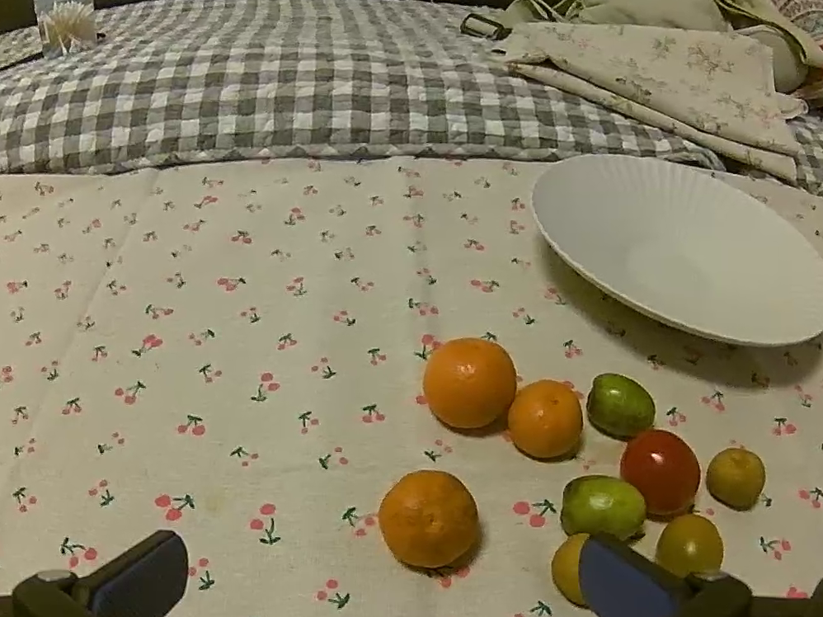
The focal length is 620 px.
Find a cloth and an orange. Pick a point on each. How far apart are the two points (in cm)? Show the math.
Cloth: pixel (198, 350), depth ≈ 31.6 cm
Orange: pixel (427, 514), depth ≈ 21.6 cm
Difference in the image plane ≈ 13.2 cm
Depth difference = 31.6 - 21.6 = 10.0 cm
Distance = √(difference in the image plane² + depth difference²) = √(13.2² + 10.0²) = 16.6 cm
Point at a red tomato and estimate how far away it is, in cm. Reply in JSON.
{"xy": [661, 465], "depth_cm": 23.5}
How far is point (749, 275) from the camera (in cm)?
36.4
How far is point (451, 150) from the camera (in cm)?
46.0
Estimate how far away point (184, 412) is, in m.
0.286
